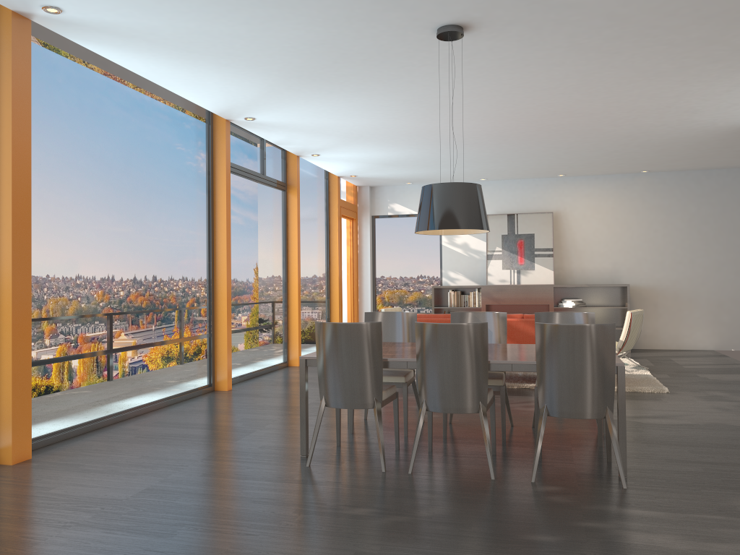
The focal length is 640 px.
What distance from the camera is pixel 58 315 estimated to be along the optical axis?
511 cm

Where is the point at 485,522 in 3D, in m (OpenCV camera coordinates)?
(0.59, 1.27, 3.25)

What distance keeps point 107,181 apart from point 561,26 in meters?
4.01

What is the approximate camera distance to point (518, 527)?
3191 mm

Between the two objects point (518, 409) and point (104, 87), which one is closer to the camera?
point (104, 87)

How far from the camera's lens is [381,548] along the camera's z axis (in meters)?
2.96

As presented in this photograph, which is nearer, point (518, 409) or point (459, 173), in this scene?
point (518, 409)

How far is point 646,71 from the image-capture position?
19.4 feet

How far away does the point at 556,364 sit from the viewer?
390 cm

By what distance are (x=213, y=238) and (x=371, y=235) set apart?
5663 mm

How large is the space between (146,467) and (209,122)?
14.4ft

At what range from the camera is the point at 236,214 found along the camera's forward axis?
26.5 ft

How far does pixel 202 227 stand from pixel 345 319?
5273 millimetres

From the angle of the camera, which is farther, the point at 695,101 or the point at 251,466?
the point at 695,101

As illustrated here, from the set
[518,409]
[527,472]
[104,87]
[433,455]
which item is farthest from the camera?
[518,409]

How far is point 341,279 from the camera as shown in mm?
11590

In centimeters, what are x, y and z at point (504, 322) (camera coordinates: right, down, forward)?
(113, 43, 538)

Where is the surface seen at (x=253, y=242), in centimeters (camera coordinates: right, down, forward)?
(-156, -39, 855)

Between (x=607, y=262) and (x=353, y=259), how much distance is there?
15.5ft

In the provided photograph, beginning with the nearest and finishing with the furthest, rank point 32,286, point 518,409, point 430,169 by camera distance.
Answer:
1. point 32,286
2. point 518,409
3. point 430,169

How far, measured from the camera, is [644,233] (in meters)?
11.4

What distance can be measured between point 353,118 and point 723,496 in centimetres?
538

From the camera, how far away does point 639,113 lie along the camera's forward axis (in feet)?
24.2
